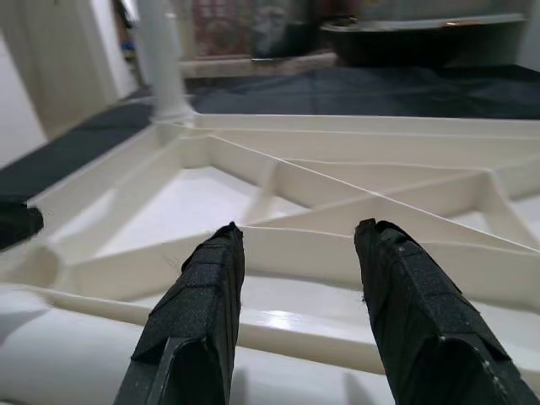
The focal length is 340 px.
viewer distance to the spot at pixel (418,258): 77 millimeters
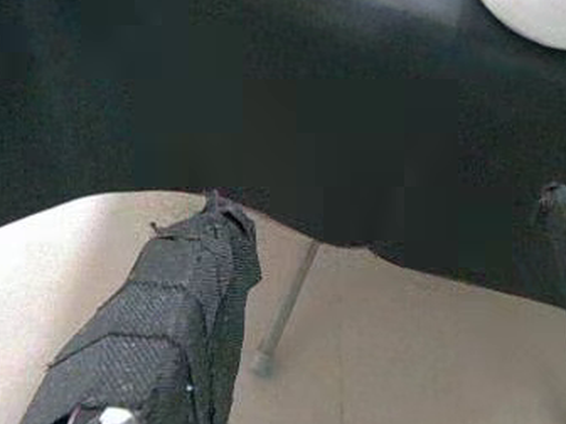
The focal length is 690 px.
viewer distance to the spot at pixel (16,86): 326 millimeters
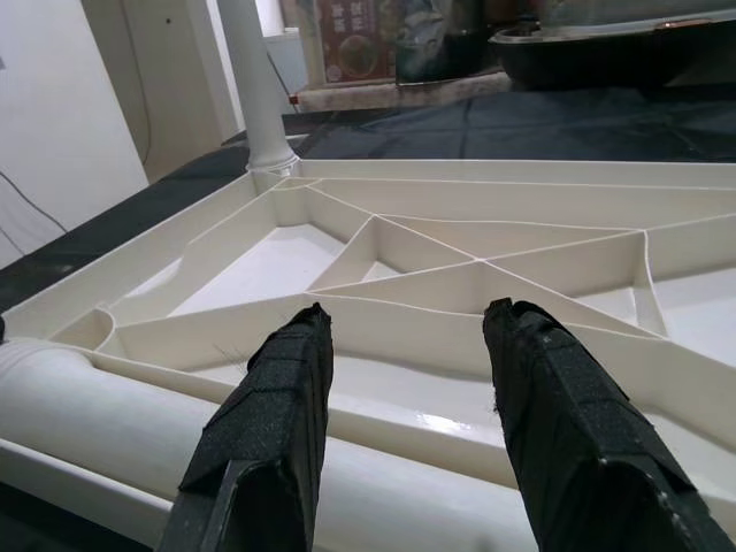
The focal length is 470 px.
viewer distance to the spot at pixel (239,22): 392 millimeters
